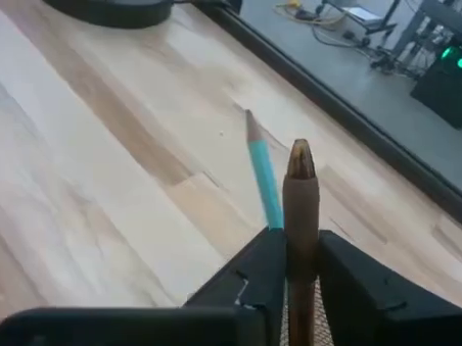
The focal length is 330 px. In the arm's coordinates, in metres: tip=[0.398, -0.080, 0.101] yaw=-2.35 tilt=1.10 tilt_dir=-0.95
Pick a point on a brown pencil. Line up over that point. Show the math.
Brown pencil: pixel (298, 193)
Where the gripper would land: (302, 240)
Offset right in the picture ≈ -0.010 m
Offset up in the picture ≈ 0.001 m
Picture right, in the arm's axes = (cos(yaw), sin(yaw)) = (cos(-2.35), sin(-2.35)) = (-0.703, -0.711)
Picture up, in the arm's axes = (-sin(yaw), cos(yaw)) = (0.711, -0.703)
Move = offset right × picture right + offset up × picture up = -0.010 × (-0.703, -0.711) + 0.001 × (0.711, -0.703) = (0.008, 0.006) m
Target = tip + move = (0.398, -0.080) + (0.008, 0.006) = (0.406, -0.074) m
Distance to move = √(0.008² + 0.006²) = 0.010 m
Lined up already (within 0.02 m)? 0.010 < 0.02, so yes
